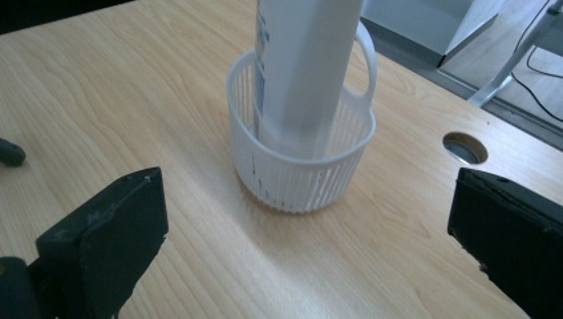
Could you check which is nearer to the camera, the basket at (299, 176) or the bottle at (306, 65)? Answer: bottle
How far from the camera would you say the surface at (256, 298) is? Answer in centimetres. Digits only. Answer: 21.6
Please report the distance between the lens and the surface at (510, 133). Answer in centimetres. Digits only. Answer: 34.8
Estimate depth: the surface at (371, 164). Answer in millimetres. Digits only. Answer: 305
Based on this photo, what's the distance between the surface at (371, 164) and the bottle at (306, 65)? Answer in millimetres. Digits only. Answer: 174
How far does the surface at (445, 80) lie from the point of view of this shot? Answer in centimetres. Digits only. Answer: 141.7
